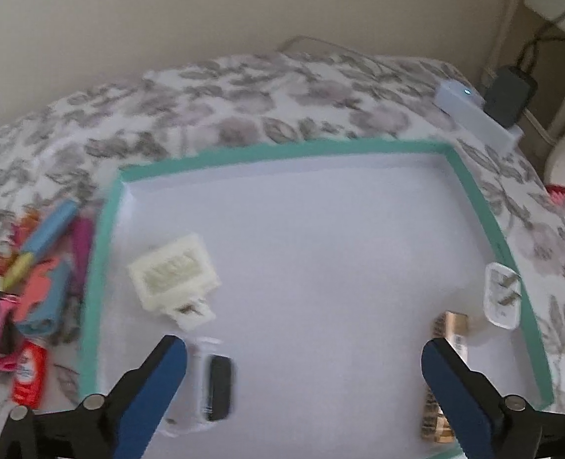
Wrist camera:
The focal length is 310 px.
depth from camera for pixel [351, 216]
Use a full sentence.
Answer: The distance between the camera and pixel [351, 216] comes out to 9.0 inches.
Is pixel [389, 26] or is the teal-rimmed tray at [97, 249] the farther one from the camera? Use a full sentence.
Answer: Of pixel [389, 26] and the teal-rimmed tray at [97, 249], the more distant from the viewpoint is pixel [389, 26].
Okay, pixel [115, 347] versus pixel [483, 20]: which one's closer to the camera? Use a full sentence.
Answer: Comparing pixel [115, 347] with pixel [483, 20], the nearer to the camera is pixel [115, 347].
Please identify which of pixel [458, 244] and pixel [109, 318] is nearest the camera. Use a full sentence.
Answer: From the camera's viewpoint, the closer of pixel [458, 244] and pixel [109, 318] is pixel [109, 318].
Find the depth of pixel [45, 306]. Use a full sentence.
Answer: The distance between the lens and pixel [45, 306] is 6.5 inches.
